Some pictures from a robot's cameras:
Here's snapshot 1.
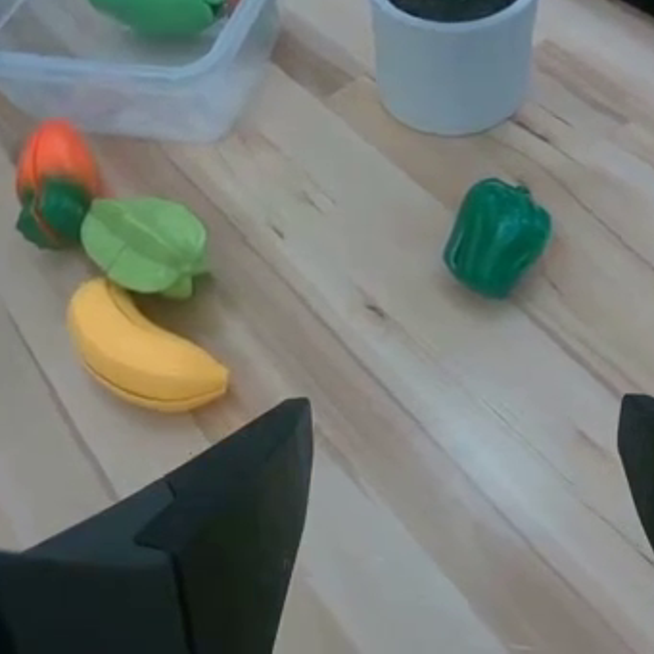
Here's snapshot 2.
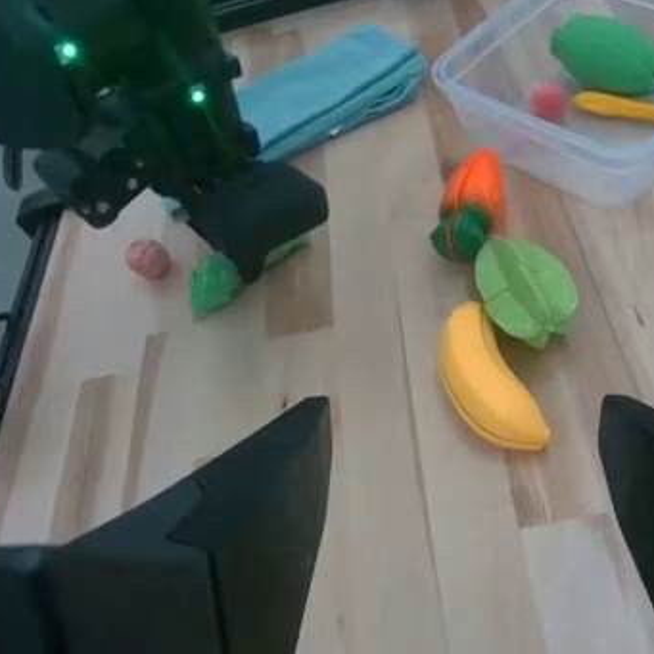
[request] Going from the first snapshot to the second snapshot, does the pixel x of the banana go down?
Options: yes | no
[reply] no
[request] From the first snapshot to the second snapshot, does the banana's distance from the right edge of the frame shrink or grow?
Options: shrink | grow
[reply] shrink
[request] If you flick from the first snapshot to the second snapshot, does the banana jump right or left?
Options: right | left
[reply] right
